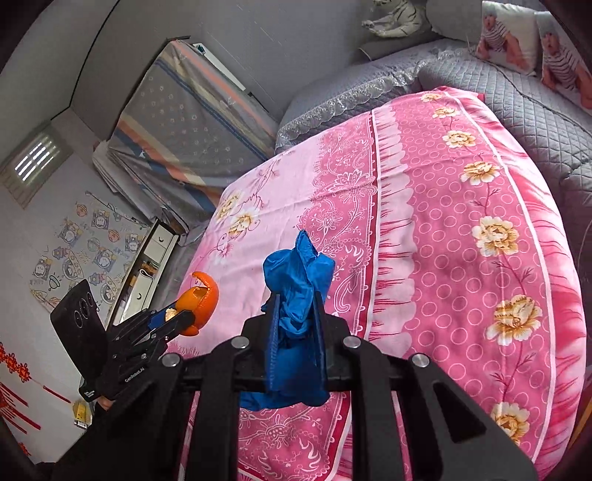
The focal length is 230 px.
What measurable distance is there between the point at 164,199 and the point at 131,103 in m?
1.286

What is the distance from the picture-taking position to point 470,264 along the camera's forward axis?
16.4cm

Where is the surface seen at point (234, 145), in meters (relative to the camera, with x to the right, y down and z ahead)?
(-0.548, -0.844, 1.863)

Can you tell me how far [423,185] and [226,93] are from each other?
1.849m

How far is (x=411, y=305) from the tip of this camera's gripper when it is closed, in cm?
12.4

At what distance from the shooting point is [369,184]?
0.319 meters

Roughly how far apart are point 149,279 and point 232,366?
9.669 feet

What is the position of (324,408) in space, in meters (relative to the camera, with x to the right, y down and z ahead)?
(0.027, 0.163, 0.175)

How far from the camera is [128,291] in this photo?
2.126 meters

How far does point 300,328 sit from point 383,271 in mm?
152

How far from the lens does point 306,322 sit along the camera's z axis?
11.1 centimetres

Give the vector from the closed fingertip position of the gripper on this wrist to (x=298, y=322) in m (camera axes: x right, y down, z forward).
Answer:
(0.000, 0.005, -0.019)

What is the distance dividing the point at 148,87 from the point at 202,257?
1964 millimetres

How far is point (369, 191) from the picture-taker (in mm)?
311

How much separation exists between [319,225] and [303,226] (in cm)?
3.2

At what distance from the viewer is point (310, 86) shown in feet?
5.519

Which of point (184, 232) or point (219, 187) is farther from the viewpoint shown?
point (184, 232)

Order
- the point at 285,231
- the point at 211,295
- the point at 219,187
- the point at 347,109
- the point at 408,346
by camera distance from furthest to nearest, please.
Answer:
the point at 219,187, the point at 347,109, the point at 285,231, the point at 211,295, the point at 408,346

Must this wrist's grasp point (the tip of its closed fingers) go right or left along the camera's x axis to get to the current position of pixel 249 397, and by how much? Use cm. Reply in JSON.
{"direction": "left", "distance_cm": 2.6}

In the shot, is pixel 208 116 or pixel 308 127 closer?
pixel 308 127

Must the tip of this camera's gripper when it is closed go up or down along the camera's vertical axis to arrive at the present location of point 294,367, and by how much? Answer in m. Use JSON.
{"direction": "down", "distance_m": 0.027}

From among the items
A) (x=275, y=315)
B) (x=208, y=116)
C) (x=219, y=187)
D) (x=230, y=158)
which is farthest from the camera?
(x=219, y=187)

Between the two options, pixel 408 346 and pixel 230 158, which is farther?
pixel 230 158

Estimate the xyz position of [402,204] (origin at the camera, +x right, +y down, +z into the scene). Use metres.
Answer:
(0.131, -0.044, 0.259)

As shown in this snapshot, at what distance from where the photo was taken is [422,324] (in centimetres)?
16.8

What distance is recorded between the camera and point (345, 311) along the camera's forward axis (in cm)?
23.5

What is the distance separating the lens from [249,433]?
0.191m
